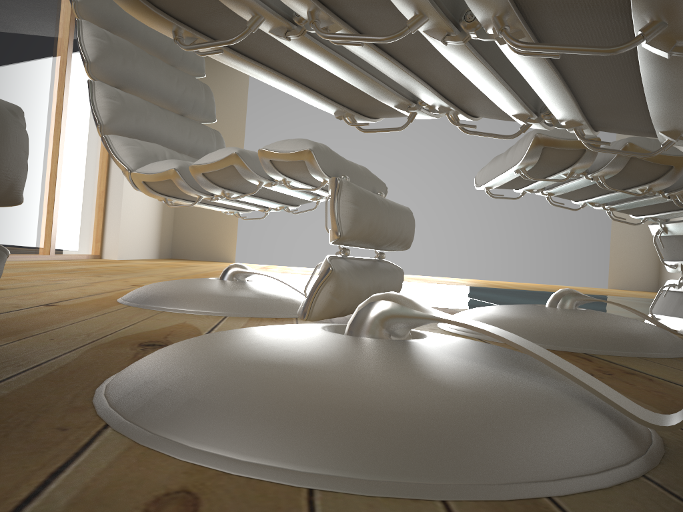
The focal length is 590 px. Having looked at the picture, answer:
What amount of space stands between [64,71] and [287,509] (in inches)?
159

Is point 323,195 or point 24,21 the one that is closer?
point 323,195

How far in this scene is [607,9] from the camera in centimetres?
37

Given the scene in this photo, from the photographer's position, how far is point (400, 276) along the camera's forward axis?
1597 millimetres

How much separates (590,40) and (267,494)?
1.24 ft

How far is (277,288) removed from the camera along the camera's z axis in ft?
4.86

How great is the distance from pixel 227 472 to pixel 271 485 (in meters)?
0.03

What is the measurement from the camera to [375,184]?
1.58m

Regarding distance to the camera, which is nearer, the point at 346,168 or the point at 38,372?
the point at 38,372

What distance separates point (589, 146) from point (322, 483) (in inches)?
20.5

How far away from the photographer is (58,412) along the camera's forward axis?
0.48 m

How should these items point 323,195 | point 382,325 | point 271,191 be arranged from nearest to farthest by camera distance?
point 382,325 < point 271,191 < point 323,195

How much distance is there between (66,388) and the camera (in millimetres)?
563

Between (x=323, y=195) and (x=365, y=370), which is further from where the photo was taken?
(x=323, y=195)

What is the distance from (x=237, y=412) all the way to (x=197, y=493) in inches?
3.3

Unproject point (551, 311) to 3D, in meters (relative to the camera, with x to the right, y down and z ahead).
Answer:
(0.45, 0.16, 1.27)

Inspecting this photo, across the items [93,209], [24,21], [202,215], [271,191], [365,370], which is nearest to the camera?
[365,370]

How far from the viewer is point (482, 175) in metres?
1.54

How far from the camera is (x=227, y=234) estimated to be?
6.91m

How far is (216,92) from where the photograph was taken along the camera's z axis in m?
6.95

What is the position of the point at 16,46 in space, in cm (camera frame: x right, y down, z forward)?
(-173, -102, 315)

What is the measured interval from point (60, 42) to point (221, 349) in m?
3.81

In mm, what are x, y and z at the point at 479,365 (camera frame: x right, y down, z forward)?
(122, 113, 522)
